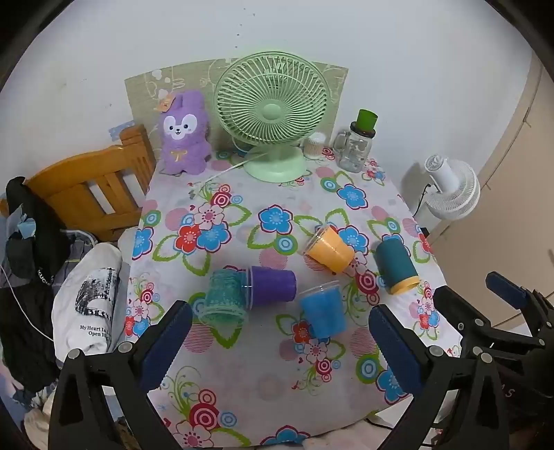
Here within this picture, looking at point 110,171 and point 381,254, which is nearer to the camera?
point 381,254

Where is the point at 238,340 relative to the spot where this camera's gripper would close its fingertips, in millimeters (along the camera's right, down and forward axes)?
(-67, 130, 188)

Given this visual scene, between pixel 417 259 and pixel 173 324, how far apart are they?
1.712 ft

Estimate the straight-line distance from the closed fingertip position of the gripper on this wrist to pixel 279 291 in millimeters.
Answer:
196

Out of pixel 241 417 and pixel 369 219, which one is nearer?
pixel 241 417

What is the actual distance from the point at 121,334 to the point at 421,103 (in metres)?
1.189

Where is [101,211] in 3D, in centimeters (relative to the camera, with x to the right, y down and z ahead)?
(-70.5, -11.6, 62.2)

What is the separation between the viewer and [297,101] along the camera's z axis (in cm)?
30.8

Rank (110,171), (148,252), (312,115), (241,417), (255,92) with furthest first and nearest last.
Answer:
(110,171)
(148,252)
(312,115)
(255,92)
(241,417)

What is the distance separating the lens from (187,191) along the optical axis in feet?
1.597

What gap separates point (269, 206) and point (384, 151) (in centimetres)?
55.9

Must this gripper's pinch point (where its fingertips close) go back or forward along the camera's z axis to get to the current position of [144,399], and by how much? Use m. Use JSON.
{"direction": "back", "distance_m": 0.088}

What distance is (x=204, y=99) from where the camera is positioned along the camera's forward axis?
0.438 m

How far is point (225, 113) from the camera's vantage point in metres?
0.345

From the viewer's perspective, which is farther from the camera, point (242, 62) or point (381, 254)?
point (381, 254)

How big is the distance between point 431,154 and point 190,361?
112.7 cm

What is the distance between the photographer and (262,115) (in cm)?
33.0

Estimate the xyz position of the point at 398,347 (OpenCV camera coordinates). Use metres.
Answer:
(0.053, 0.047, 0.075)

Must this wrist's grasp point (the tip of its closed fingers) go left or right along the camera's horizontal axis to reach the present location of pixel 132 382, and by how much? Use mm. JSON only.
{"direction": "left", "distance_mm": 50}

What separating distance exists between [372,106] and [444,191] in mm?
455

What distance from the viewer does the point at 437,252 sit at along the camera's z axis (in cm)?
126.1

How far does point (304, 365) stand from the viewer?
305 millimetres

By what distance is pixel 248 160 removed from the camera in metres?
0.537

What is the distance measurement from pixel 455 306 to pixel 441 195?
83.7cm

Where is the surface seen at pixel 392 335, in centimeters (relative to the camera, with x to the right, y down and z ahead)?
(5.3, 4.4, 8.1)

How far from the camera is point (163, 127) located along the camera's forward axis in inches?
16.65

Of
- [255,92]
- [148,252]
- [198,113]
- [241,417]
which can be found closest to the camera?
[241,417]
